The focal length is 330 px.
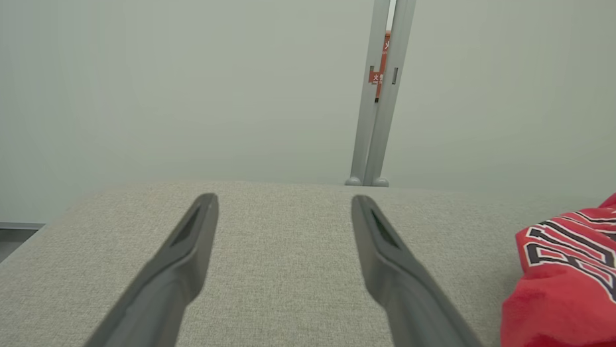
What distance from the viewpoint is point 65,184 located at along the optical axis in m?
0.74

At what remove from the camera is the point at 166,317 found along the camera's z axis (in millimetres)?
64

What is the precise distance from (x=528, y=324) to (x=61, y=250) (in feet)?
1.34

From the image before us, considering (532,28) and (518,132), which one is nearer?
(532,28)

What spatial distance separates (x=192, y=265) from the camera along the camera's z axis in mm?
76

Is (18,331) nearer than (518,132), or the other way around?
(18,331)

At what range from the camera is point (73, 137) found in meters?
0.70

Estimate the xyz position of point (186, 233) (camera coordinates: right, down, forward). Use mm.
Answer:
(-34, 17, 87)

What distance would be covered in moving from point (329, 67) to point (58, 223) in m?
0.56

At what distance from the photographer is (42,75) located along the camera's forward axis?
2.103 ft

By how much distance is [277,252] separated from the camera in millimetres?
317

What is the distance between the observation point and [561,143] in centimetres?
82.1

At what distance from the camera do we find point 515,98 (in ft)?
2.51

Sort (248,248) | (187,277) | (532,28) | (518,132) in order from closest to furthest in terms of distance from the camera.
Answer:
1. (187,277)
2. (248,248)
3. (532,28)
4. (518,132)

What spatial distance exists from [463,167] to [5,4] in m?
1.06

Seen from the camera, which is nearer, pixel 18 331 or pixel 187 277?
pixel 187 277

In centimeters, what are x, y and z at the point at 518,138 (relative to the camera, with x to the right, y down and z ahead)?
(49.1, -8.0, 80.6)

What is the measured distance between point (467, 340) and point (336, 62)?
2.263 ft

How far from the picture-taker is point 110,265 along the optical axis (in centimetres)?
28.8

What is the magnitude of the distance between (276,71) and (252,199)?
372mm

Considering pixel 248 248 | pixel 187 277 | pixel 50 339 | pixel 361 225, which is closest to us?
pixel 187 277

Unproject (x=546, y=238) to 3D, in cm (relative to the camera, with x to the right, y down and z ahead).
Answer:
(18.2, 5.0, 26.0)

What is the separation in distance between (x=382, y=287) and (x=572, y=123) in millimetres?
943
